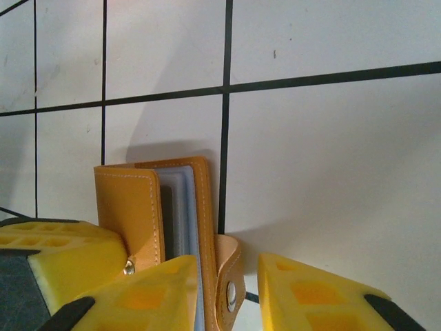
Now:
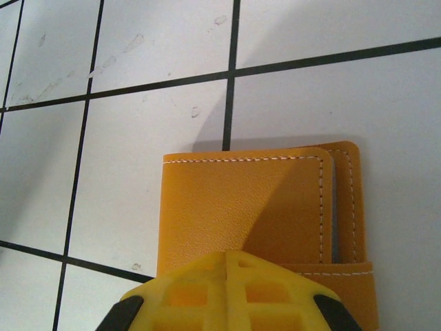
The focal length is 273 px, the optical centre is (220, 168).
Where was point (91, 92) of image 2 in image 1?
[37, 107]
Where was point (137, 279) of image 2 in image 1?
hidden
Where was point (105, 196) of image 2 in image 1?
[50, 181]
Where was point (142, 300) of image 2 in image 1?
on the gripper
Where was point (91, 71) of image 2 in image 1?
[35, 91]
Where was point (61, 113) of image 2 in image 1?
[23, 121]
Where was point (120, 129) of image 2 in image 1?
[54, 137]
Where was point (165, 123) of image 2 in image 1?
[74, 134]
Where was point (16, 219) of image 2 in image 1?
[9, 193]
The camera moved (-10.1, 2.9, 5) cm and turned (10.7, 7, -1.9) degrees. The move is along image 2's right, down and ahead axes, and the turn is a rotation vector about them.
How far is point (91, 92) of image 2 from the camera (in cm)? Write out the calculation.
Same point in image 1: (37, 107)
Lens distortion: small
Without the rotation = (37, 107) rotated by (-10.7, -7, 1.9) degrees = (-8, 149)
Parallax in x = -8 − 91 = -99 px
Pixels from centre = -8 − 220 = -228 px
Depth = (focal length × move right − pixels from centre × move ahead) / parallax = (273 × (-10.1) − (-228) × 5) / (-99) = (-2757.3 − (-1140)) / (-99) = -1617.3 / (-99) = 16.3 cm
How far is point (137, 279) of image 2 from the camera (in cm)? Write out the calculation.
Same point in image 1: hidden, so can't triangulate
Depth ≈ 12.4 cm
